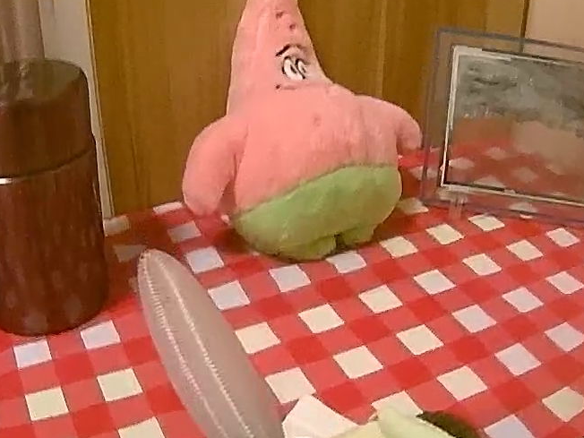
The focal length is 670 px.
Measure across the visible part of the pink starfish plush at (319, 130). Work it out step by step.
Physical size ≈ 15.4 cm
Edges: (228, 96), (396, 160)
Apparent size = sqrt((396 - 228)^2 + (160 - 96)^2) = 180 px
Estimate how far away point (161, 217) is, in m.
0.633
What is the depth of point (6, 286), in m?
0.477
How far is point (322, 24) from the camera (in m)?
0.621
